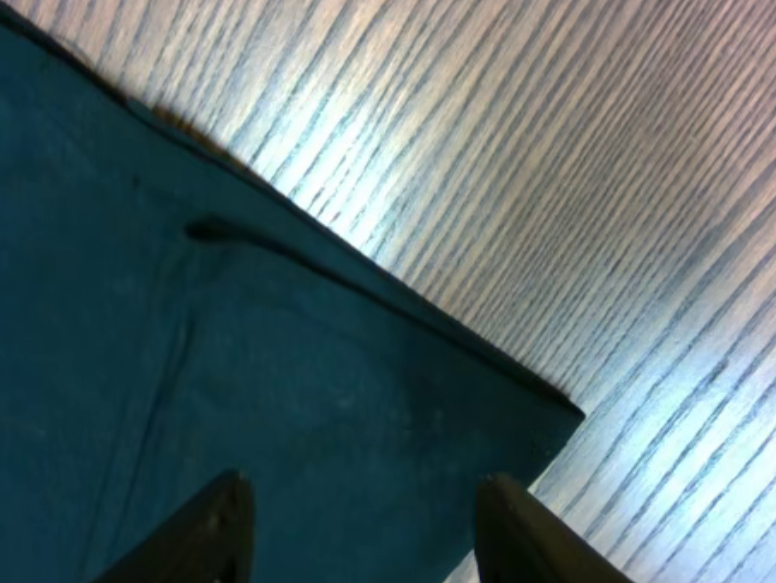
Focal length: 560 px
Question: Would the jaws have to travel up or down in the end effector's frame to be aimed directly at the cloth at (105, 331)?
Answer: down

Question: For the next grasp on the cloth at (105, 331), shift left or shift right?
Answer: left

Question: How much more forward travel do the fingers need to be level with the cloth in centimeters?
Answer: 12.1

